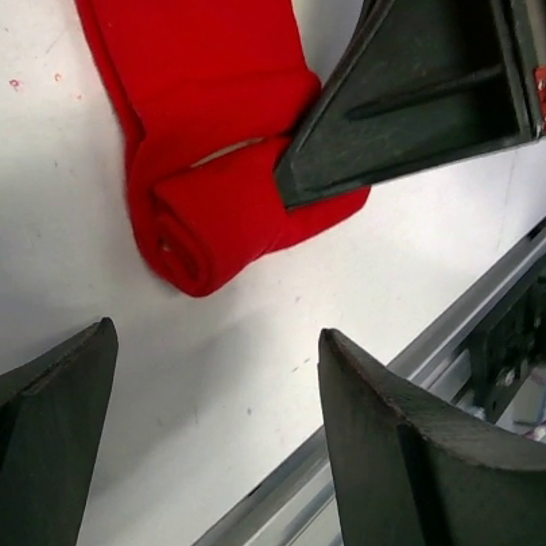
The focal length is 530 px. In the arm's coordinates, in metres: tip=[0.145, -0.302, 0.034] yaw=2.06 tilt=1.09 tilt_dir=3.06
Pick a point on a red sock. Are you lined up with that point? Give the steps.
Red sock: pixel (190, 27)
Where the gripper would land if lowered straight down: (157, 327)
Error right in the image: about 0.003 m
Error up in the image: about 0.093 m
Image right, in the arm's axes = (cos(yaw), sin(yaw)) = (cos(2.06), sin(2.06)) = (-0.470, 0.883)
Image up, in the arm's axes = (-sin(yaw), cos(yaw)) = (-0.883, -0.470)
Move = error right * image right + error up * image up = 0.003 * (-0.470, 0.883) + 0.093 * (-0.883, -0.470) = (-0.084, -0.041) m
New position = tip + move = (0.145, -0.302) + (-0.084, -0.041) = (0.061, -0.343) m
Length of the move = sqrt((-0.084)^2 + (-0.041)^2) = 0.093 m
Lined up (within 0.02 m)? 0.093 >= 0.02, so no
